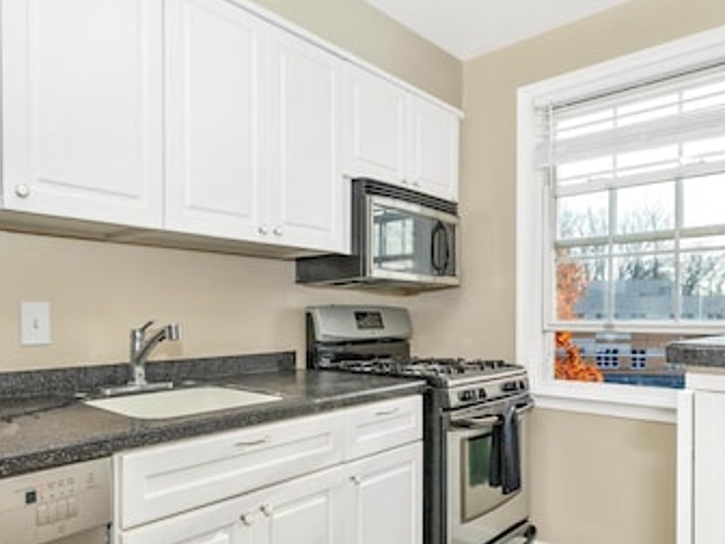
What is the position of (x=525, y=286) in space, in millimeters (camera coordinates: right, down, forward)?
(749, 83, 3047)

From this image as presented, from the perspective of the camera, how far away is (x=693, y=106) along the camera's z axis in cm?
284

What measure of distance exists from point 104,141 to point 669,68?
2.47 m

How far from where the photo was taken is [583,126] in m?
3.08

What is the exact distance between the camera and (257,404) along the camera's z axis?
1.54m

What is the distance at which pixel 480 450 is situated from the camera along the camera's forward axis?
8.06ft

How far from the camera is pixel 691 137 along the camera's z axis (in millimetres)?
2805

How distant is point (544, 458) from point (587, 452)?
0.64 ft

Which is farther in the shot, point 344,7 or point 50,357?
point 344,7

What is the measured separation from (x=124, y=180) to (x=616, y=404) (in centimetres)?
237

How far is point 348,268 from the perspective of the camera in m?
2.44

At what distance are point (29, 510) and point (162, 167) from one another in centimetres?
105

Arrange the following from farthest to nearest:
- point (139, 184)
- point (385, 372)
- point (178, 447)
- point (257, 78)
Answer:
point (385, 372) > point (257, 78) > point (139, 184) > point (178, 447)

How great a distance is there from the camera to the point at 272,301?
8.10ft

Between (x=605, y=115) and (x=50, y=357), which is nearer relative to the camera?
(x=50, y=357)

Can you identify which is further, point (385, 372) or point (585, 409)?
point (585, 409)

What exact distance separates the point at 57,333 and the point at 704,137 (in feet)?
8.95

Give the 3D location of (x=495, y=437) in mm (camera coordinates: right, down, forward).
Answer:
(515, 705, 2511)

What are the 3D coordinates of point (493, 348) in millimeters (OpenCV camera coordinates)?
(617, 408, 3103)

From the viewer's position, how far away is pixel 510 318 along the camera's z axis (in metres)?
3.07

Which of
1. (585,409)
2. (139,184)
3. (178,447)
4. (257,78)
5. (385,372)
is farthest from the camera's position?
(585,409)

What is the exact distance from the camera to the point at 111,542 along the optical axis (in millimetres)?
1107

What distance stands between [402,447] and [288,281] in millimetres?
891
